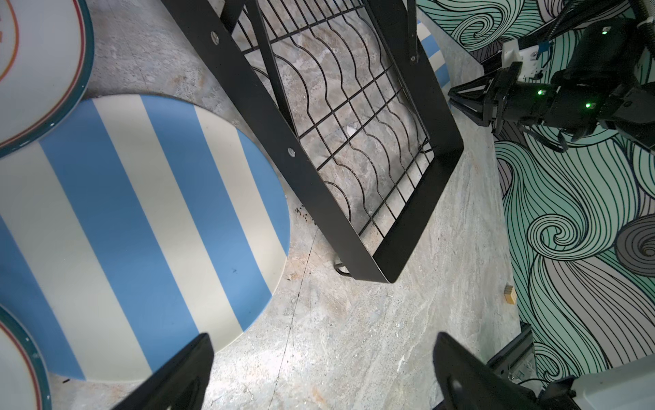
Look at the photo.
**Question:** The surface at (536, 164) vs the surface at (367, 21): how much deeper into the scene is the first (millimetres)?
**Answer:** 294

